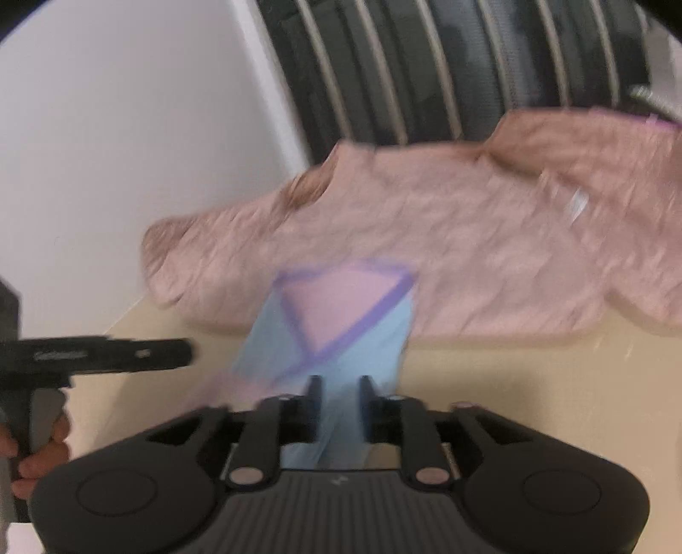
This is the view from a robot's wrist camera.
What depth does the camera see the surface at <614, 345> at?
0.175 m
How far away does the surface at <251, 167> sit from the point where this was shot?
0.794 m
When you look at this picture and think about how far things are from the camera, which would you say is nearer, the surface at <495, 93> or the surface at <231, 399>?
the surface at <231, 399>
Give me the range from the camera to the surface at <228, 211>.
0.687 m
